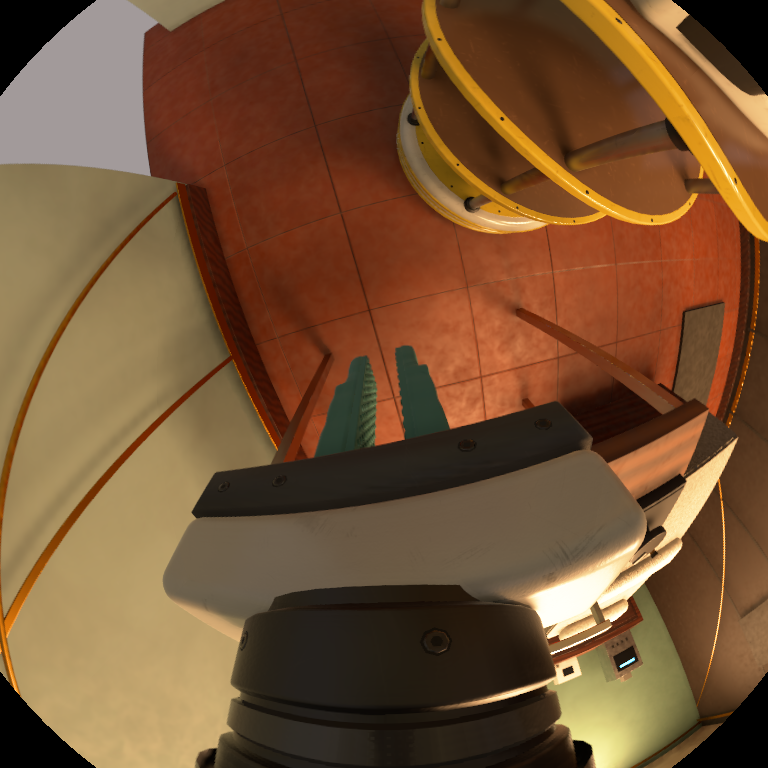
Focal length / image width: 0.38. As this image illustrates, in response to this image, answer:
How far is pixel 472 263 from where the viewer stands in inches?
36.18

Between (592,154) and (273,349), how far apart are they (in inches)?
43.09

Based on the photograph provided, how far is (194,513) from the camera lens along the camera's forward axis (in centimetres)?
6.6

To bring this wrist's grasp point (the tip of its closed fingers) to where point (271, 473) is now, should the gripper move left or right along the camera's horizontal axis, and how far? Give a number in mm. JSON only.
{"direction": "left", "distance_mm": 34}

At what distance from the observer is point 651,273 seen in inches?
34.45

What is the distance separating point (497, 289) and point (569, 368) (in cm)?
50.6

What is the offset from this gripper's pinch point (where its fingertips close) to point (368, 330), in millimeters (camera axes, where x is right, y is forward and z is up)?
(-57, 842, 182)

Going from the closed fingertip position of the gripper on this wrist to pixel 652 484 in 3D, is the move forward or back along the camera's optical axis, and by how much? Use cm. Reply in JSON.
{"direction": "forward", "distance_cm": 13.0}

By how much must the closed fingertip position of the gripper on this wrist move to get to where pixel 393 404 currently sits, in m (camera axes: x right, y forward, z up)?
(0.037, 0.974, -0.093)

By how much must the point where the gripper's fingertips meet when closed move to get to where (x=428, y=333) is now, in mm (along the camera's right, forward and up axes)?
(161, 847, 173)

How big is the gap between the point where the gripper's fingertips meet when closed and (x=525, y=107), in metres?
0.378

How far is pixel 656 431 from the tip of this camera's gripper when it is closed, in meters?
0.412

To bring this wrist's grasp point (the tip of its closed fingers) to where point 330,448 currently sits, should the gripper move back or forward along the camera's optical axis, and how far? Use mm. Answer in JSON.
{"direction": "back", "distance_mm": 86}

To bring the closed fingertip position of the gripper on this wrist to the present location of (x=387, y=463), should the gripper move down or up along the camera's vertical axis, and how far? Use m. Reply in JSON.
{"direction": "down", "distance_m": 0.030}

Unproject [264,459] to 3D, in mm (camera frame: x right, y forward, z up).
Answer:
(-457, 1017, -289)

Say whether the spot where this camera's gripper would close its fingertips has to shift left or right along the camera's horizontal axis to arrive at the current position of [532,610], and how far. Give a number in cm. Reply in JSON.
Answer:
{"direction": "right", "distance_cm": 2.5}

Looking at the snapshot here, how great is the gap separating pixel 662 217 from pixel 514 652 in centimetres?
57.0

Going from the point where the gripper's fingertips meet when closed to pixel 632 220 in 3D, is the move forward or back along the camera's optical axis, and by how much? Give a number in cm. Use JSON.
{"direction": "forward", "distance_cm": 7.8}

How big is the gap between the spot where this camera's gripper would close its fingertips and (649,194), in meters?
0.495

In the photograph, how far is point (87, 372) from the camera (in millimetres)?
366
